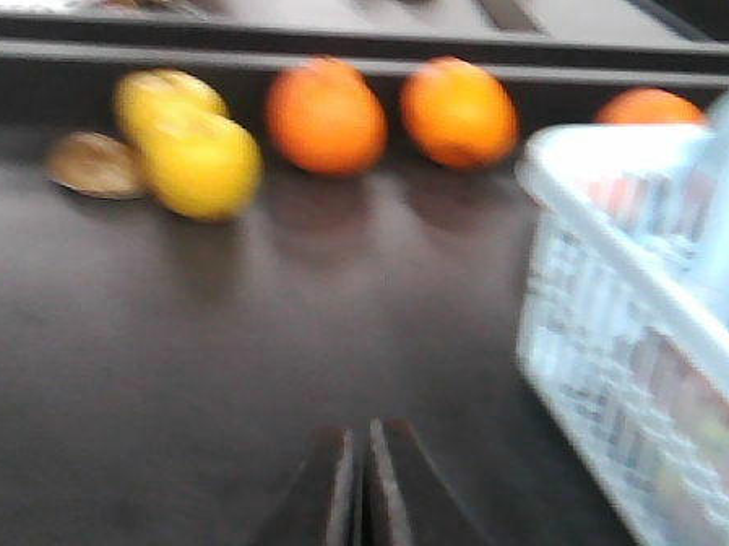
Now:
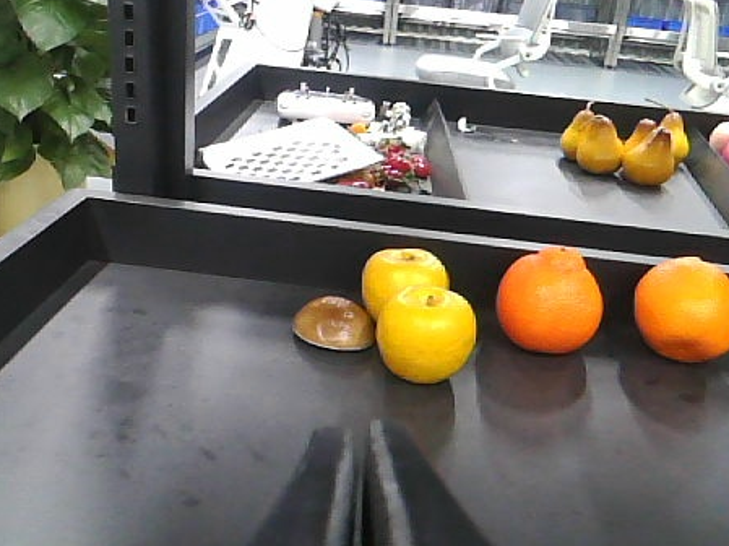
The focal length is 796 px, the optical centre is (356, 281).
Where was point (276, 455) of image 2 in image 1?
[52, 315]
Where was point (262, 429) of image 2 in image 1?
[32, 290]
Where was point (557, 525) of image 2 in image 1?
[352, 339]
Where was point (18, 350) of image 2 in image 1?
out of view
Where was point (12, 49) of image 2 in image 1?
out of view
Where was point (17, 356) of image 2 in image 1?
out of view
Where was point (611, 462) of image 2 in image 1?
[398, 272]
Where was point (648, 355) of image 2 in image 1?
[427, 164]
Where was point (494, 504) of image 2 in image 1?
[290, 329]
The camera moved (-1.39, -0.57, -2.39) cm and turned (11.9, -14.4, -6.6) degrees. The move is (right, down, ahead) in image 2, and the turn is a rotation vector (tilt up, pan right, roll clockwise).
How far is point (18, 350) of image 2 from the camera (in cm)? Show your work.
In image 1: out of view, so can't triangulate
Depth ~ 66.7 cm
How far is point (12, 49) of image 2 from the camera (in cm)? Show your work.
In image 1: out of view, so can't triangulate
Depth ~ 218.9 cm
